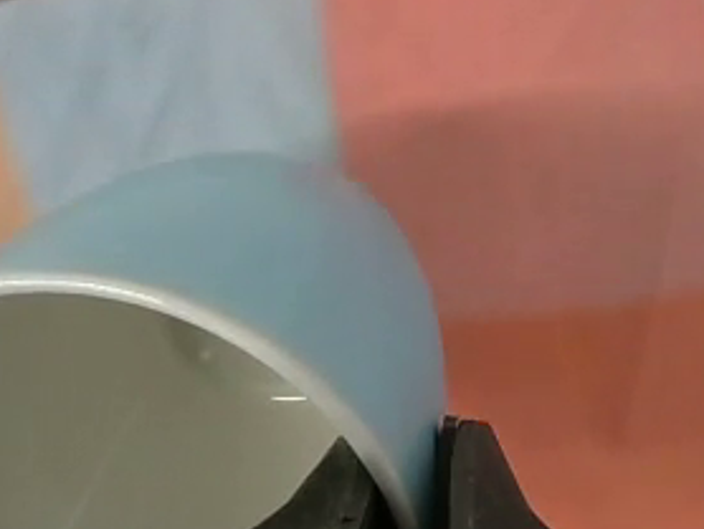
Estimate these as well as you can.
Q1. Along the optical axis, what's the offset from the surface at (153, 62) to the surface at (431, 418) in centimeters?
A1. -13.7 centimeters

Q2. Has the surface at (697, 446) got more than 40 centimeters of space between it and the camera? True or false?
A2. false

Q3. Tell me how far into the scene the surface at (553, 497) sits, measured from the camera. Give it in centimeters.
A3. 26.7 centimeters

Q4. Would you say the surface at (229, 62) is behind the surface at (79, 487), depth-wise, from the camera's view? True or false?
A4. true

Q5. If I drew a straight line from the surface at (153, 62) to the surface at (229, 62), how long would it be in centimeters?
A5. 2.1 centimeters

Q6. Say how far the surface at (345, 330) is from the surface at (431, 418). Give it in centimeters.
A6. 2.0 centimeters

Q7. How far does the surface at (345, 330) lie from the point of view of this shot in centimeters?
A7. 13.2 centimeters

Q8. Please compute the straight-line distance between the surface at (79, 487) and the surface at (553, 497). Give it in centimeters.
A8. 13.7 centimeters

